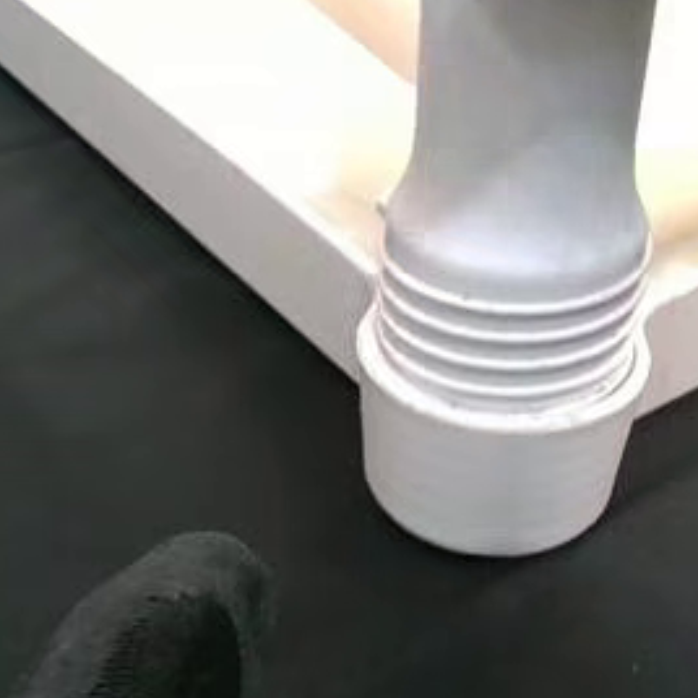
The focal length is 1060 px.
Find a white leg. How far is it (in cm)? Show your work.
Location: (503, 329)
Endpoints: (387, 229), (647, 251)
Span in the image = √((647 − 387)² + (251 − 229)²) = 261 px
Physical span ≈ 4.2 cm
Distance from the camera = focal length × physical span / span in the image = 1060 × 4.2 / 261 = 17.1 cm
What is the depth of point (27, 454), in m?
0.215
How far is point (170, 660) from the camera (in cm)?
7.5
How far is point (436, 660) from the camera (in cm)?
18.6
